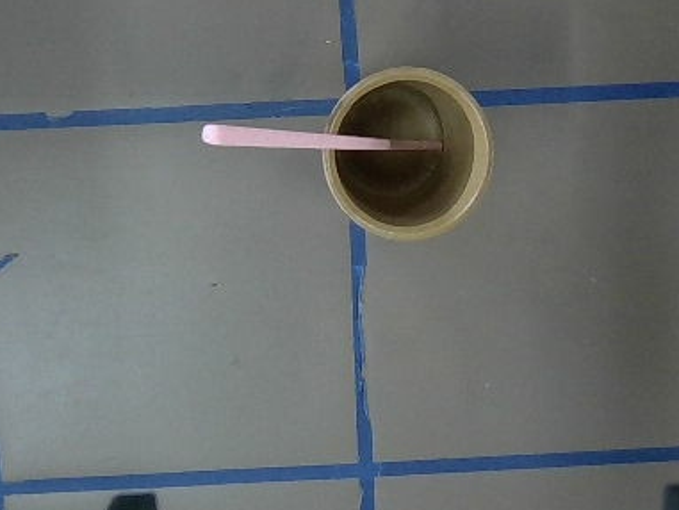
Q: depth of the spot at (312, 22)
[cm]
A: 50.0
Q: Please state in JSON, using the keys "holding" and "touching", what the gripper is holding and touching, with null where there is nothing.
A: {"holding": null, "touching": null}
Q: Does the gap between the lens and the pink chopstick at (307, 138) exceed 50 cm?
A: no
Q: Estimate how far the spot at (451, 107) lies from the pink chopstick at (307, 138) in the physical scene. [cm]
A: 10.3
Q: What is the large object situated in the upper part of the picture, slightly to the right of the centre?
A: A round, tan, cup-like container
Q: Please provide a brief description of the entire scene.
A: A round, tan, open-topped container stands on a grey surface marked with a grid of blue tape. A slender pink stick-like utensil rests in the container, with one end extending beyond the rim to the left. Small dark shapes, probably the gripper's fingertips, are visible at the bottom edge of the image.
